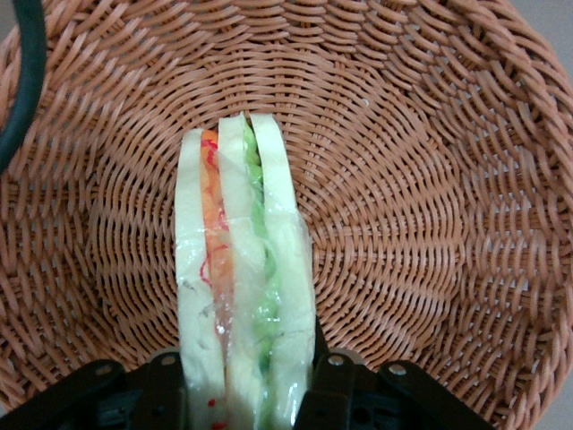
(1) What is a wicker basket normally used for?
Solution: It is normally used for holding and carrying things such as food or household items.
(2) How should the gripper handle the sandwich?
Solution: It should hold it gently so that the soft bread and filling don't get squashed.
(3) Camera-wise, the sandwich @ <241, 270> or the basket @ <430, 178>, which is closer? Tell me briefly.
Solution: The sandwich, I think.
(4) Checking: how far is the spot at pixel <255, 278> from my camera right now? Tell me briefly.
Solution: I'd estimate 125mm.
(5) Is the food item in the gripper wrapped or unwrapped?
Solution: It is wrapped in clear plastic.
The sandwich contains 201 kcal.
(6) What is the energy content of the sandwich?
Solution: 201 kcal
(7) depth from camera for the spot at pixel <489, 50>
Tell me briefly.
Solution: Close to 147mm.
